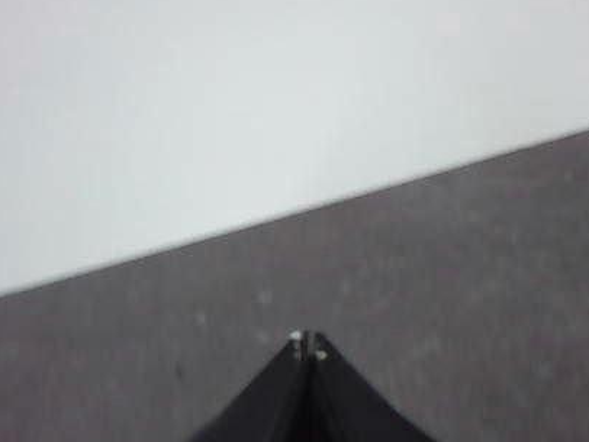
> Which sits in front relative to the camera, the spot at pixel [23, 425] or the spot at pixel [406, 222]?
The spot at pixel [23, 425]
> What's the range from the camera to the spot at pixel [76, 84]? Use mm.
734mm
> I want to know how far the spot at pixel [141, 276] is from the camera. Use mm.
765mm
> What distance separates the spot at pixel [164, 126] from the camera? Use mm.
774mm
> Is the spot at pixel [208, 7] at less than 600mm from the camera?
No
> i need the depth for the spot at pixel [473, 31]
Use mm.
831mm
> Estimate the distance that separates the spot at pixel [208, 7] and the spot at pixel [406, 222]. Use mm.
332mm
